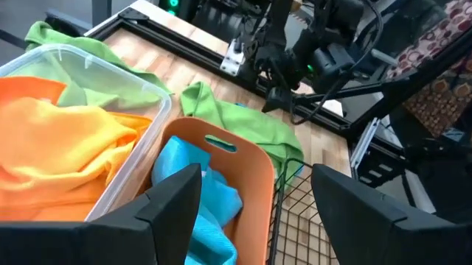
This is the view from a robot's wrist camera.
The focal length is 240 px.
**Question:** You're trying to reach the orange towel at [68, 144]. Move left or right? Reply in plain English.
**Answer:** Relative to the gripper, the orange towel at [68, 144] is on the left.

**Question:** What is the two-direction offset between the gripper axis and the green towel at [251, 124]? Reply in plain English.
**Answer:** The sideways and vertical offset from the gripper's axis to the green towel at [251, 124] is 19 mm to the right and 102 mm down.

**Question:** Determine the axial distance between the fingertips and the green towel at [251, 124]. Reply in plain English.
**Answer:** Measured along the approach axis, the fingertips are short of the green towel at [251, 124] by 399 mm.

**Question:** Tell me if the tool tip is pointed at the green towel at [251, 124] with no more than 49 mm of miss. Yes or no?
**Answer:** no

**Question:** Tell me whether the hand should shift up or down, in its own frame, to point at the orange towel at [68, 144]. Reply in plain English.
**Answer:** In the tool frame, pointing straight at the orange towel at [68, 144] requires the gripper to move down.

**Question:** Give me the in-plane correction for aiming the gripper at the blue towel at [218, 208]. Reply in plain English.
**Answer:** You point straight at the blue towel at [218, 208] after moving 42 mm to the left and 193 mm down.

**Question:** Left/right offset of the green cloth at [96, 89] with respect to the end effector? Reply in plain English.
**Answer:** To be in line with the green cloth at [96, 89], the fingertips should slide 224 mm to the left.

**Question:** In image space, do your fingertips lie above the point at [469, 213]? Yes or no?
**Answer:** Yes.

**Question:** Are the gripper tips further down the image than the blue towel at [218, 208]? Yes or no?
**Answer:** No.

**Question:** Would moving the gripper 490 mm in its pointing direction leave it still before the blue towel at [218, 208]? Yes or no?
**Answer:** no

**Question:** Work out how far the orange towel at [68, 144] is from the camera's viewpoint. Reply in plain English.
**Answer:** The orange towel at [68, 144] lies at roughly 279 mm from the camera.

